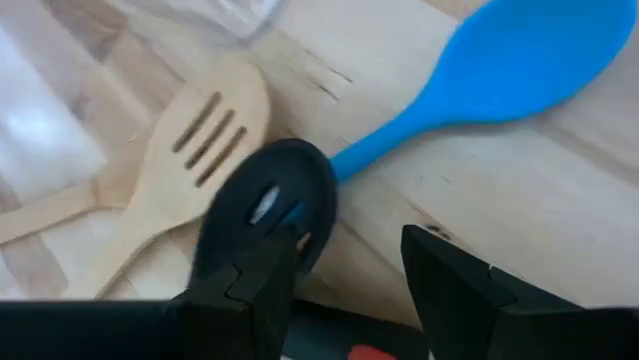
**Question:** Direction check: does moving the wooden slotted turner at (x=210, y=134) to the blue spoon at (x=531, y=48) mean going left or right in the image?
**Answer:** right

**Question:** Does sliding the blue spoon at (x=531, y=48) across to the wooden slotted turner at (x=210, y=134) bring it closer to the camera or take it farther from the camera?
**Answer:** farther

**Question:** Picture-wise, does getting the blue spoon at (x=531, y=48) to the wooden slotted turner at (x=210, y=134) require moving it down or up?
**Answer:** down

